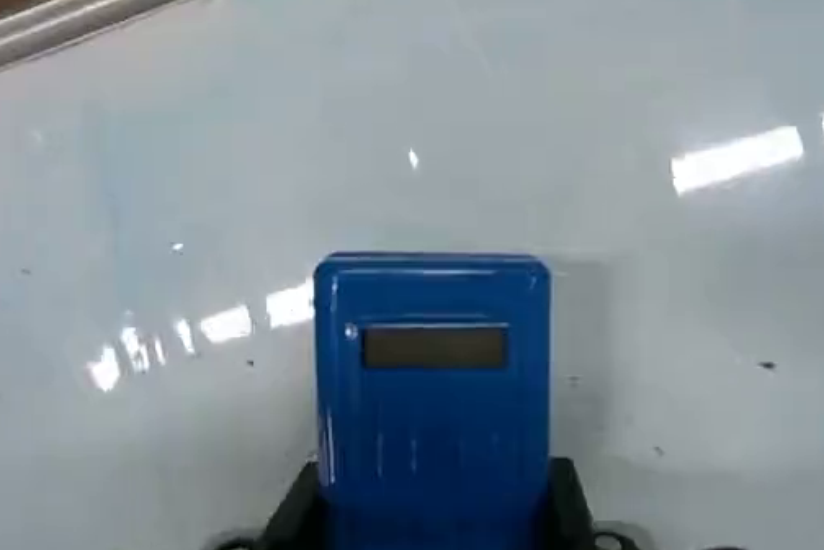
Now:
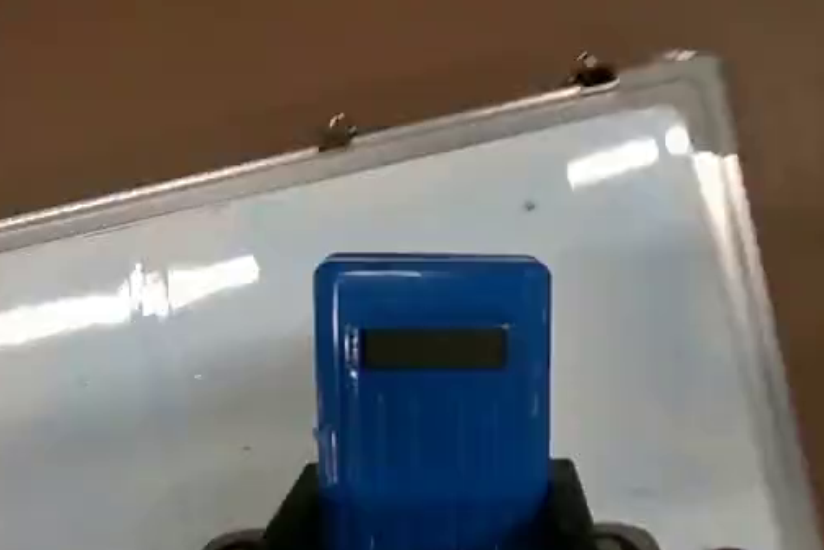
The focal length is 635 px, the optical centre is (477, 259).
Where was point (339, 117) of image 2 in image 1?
out of view
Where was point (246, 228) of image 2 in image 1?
[251, 18]
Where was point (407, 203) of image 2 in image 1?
out of view
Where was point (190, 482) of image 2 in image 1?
[176, 412]
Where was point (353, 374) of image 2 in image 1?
moved
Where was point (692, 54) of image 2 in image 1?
out of view
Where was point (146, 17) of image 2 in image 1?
out of view
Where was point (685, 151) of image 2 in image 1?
out of view
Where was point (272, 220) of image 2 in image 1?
[288, 1]
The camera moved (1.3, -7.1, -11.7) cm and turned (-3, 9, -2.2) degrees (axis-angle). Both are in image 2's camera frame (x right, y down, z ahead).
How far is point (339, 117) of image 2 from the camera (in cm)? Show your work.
Match in image 1: out of view, so can't triangulate
Depth by eye ≈ 29.5 cm
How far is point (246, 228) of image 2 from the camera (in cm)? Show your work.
Match in image 1: (251, 18)
Lens distortion: small
Corrected for the turn = (251, 18) rotated by (3, -9, 2.2) degrees = (135, -52)
Disparity in y = -52 - 228 = -280 px
Pixels from centre = -52 - 259 = -311 px
Depth = (focal length · move down - pixels from centre · move ahead) / disparity = (635 · (-7.1) - (-311) · (-11.7)) / (-280) = (-4508.5 - 3638.7) / (-280) = -8147.2 / (-280) = 29.1 cm
